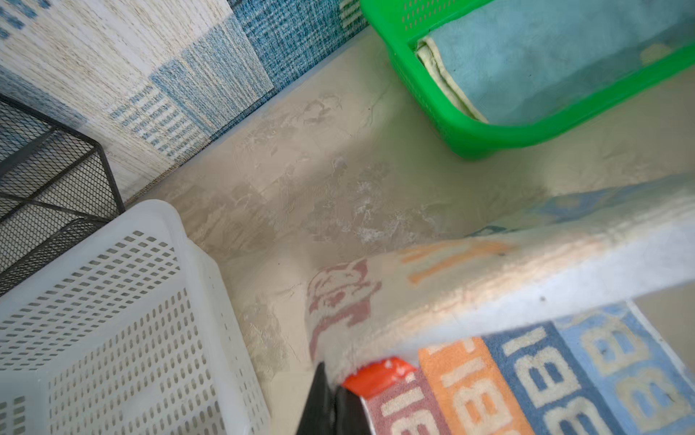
(1) The white plastic basket at x=112, y=320 — depth? A rough figure will do.
Solution: ~0.30 meters
(2) The white plastic basket at x=112, y=320 is how far from point x=190, y=211? A rough figure will do.
Solution: ~0.15 meters
(3) Say the depth of point x=250, y=74. A rough figure will do.
Solution: ~0.36 meters
(4) How much distance separates the camera from point x=402, y=156? A rough figure will do.
Solution: ~0.30 meters
